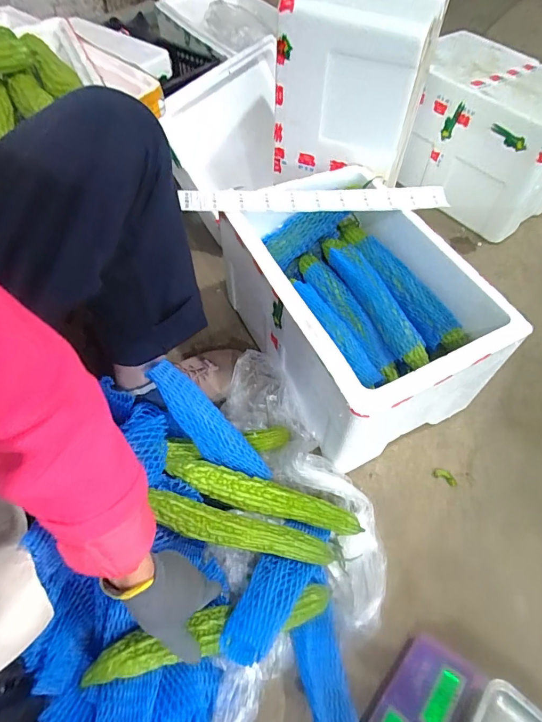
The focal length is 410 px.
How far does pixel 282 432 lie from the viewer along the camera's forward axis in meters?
0.66

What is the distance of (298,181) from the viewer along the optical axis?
0.73 metres

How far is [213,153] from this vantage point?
0.88m

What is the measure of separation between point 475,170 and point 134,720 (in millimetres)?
1142

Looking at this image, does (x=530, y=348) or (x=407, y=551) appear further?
(x=530, y=348)

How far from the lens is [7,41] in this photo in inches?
23.41

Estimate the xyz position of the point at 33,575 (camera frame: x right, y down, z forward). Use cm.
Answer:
(-20.9, 19.0, 37.7)

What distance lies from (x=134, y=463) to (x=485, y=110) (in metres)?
0.96

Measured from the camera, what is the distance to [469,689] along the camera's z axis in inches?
17.43

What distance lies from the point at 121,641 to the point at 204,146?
86.6 cm

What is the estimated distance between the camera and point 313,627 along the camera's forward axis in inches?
20.41

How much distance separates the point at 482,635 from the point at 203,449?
0.46 metres

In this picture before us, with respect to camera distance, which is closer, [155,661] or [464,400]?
[155,661]

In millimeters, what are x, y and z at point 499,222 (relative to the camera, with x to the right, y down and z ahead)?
(552, -334, 955)

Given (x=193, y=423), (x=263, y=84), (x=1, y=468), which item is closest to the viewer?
(x=1, y=468)

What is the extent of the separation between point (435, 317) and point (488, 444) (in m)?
0.25

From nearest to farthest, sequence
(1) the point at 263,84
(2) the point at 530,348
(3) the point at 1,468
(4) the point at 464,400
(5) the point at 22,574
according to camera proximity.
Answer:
(3) the point at 1,468 < (5) the point at 22,574 < (4) the point at 464,400 < (2) the point at 530,348 < (1) the point at 263,84

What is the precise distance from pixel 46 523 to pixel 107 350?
23.0cm

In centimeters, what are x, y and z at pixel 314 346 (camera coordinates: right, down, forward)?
(5.7, -1.9, 52.6)

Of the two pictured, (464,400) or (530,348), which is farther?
(530,348)

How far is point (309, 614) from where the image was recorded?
512 millimetres

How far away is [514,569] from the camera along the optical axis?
0.59 meters

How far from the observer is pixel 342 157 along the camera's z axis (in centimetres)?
73.6
